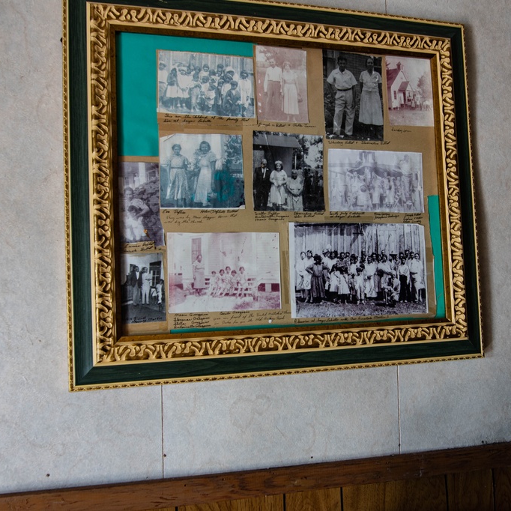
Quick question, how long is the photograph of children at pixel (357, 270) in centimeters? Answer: I make the photograph of children at pixel (357, 270) about 22 centimeters.
